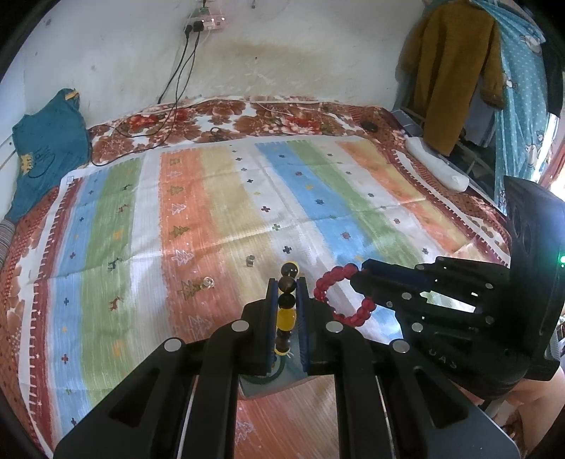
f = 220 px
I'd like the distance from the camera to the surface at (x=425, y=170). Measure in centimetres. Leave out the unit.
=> 84.9
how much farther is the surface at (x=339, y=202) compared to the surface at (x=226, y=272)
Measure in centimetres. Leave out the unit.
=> 18.7
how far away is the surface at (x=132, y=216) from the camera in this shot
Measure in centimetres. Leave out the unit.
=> 39.6
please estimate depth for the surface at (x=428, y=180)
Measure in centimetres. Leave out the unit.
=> 79.5
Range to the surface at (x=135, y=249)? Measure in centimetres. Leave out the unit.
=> 34.6
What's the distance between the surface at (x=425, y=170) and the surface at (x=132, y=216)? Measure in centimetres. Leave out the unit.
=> 113.2
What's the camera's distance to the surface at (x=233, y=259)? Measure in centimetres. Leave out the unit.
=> 38.1
